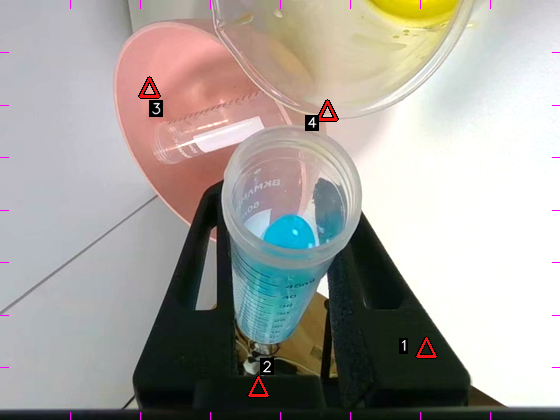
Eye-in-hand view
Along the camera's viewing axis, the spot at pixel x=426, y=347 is 0.071 m out.
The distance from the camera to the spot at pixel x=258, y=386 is 0.063 m.
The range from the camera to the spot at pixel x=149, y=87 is 0.248 m.
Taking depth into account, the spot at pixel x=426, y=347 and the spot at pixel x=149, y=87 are 0.237 m apart.
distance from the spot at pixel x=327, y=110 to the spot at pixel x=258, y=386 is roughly 0.091 m
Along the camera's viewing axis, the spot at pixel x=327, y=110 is 0.126 m out.
